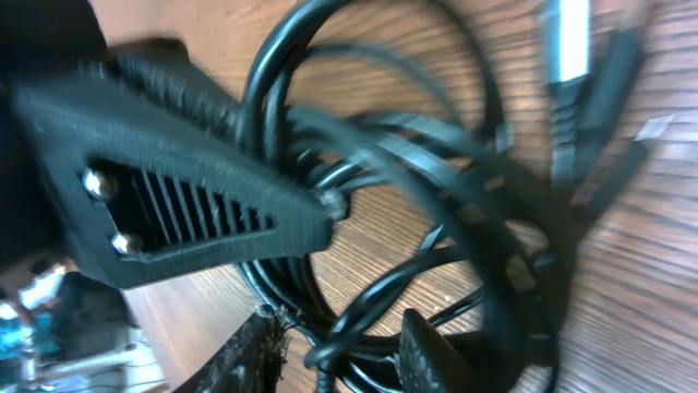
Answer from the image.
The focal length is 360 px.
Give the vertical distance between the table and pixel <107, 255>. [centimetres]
Roughly 17.4cm
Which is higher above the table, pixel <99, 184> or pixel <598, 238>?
Pixel <99, 184>
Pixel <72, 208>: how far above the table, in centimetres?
Roughly 18.3cm
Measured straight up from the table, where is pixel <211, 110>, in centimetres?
Roughly 15.5cm
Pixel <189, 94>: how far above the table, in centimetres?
Roughly 15.9cm
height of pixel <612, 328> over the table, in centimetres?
Roughly 0.0cm
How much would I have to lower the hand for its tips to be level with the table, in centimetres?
Roughly 12.9cm
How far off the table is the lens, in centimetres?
Roughly 19.7cm
